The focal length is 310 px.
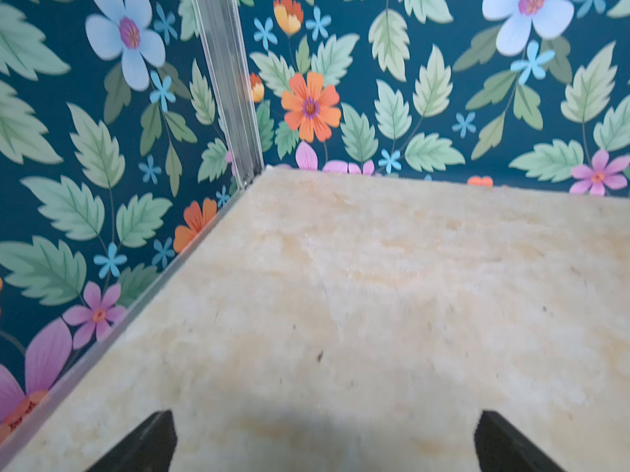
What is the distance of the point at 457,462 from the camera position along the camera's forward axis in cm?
17.0

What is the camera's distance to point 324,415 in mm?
198

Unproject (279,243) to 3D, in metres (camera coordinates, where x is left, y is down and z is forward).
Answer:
(0.038, 0.009, 0.348)

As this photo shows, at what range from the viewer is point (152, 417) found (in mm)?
79

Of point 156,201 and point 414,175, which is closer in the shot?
point 156,201

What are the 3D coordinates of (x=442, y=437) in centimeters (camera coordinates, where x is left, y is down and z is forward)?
(-7.7, 11.5, 18.1)

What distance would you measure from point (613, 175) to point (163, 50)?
538 mm

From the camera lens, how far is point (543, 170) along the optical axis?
1.243ft

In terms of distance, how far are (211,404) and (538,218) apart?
37.3cm

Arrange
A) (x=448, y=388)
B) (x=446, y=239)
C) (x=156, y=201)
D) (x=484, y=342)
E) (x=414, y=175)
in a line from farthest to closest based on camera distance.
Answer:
(x=414, y=175)
(x=156, y=201)
(x=446, y=239)
(x=484, y=342)
(x=448, y=388)

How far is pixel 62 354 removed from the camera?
0.28 meters

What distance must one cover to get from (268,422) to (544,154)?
0.41 meters

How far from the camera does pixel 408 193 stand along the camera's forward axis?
41.3 cm

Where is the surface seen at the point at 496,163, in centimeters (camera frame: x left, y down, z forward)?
(-23.3, -8.6, 39.3)

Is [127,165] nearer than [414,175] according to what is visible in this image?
Yes

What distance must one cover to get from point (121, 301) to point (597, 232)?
505mm

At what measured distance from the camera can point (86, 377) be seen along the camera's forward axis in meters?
0.24

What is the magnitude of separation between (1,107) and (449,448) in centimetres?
37.1

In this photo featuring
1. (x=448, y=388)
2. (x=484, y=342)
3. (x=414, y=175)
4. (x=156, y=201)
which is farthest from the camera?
(x=414, y=175)

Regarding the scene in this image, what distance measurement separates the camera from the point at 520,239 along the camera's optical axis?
1.039 feet

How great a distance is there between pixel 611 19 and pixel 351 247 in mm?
325

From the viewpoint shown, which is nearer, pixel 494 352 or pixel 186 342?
pixel 494 352

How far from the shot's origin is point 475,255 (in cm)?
30.2
